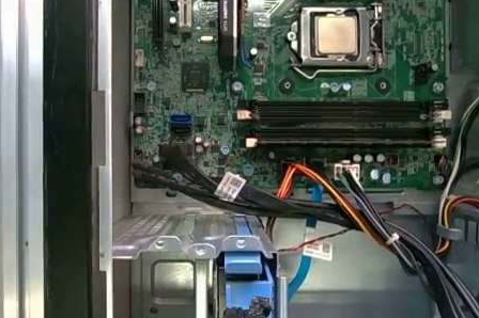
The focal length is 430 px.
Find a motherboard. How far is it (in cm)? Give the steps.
Position in the image: (291, 16)
Endpoints: (135, 45), (446, 45)
Size in pixels = 446 − 135 = 311 px
Actual size ≈ 24.3 cm
Distance = focal length × actual size / size in pixels = 430 × 24.3 / 311 = 33.6 cm
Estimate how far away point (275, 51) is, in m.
0.328
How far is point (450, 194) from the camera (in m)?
0.316
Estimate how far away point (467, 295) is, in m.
0.252
